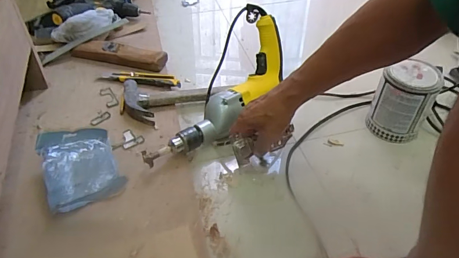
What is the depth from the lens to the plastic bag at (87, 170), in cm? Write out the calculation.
Opposite edges: (50, 131), (68, 212)
Physical size across the view ≈ 14.1 cm
Size in pixels = sqrt((68 - 50)^2 + (212 - 131)^2) = 83 px
Focal length ≈ 360 px
Distance = focal length * physical size / size in pixels = 360 * 14.1 / 83 = 61.2 cm
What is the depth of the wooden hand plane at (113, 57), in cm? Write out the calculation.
Opposite edges: (75, 47), (165, 63)
Physical size across the view ≈ 22.3 cm
Size in pixels = sqrt((165 - 75)^2 + (63 - 47)^2) = 91 px
Distance = focal length * physical size / size in pixels = 360 * 22.3 / 91 = 88.2 cm
